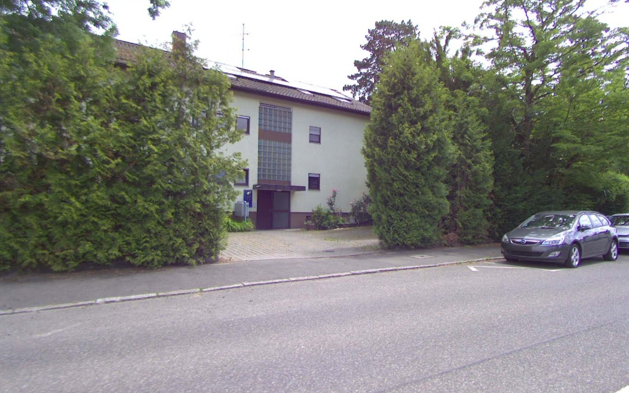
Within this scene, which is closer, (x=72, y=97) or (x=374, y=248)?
(x=72, y=97)

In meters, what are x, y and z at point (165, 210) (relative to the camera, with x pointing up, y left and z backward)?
(-0.31, 3.43, -8.12)

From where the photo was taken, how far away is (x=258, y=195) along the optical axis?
20049 mm

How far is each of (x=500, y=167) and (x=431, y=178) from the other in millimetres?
4303

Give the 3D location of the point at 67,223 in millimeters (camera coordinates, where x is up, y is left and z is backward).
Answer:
(-536, 5094, -7229)

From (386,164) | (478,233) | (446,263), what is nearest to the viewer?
(446,263)

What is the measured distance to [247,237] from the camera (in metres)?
14.5

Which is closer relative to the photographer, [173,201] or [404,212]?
[173,201]

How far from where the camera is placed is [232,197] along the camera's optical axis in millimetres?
9086

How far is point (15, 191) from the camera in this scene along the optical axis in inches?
270

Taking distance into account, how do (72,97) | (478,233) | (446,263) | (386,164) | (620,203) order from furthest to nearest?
(620,203) > (478,233) > (386,164) > (446,263) > (72,97)

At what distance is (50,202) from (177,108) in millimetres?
3370

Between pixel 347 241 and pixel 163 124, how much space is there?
8.11 meters

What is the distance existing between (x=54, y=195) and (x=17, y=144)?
1146 mm

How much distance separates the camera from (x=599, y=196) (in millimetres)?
19793

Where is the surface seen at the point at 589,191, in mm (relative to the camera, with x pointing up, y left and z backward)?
(241, -14937, -19721)

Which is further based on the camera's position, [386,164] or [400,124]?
[386,164]

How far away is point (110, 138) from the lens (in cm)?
747

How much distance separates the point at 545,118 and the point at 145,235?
17.3 m

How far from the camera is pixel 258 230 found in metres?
17.5

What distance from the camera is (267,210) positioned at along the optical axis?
66.7ft

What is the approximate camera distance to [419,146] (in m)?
11.8

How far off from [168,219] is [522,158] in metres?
16.4
